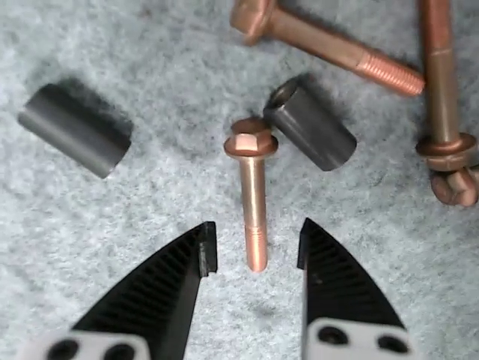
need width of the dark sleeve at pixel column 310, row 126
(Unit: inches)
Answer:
about 0.7 in
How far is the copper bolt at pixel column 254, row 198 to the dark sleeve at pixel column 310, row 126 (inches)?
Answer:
about 1.4 in
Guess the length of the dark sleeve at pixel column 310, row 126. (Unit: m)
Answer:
about 0.038 m
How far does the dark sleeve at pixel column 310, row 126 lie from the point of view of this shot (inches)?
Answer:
about 4.8 in
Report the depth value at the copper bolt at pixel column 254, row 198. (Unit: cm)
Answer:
about 13.5 cm
